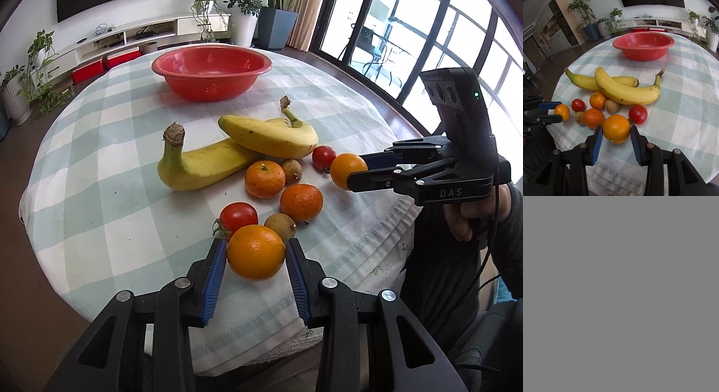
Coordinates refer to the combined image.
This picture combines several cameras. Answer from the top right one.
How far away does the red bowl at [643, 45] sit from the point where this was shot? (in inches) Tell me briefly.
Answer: 12.3 in, roughly.
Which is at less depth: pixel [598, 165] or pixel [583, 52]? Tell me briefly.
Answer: It's pixel [598, 165].
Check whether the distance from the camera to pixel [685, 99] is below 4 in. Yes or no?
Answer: no
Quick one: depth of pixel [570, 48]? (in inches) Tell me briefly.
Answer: 111.4 in from the camera.
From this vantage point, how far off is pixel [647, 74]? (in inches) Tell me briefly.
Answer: Looks like 8.6 in.
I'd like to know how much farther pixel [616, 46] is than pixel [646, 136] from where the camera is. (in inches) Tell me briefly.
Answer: Around 3.6 in deeper.
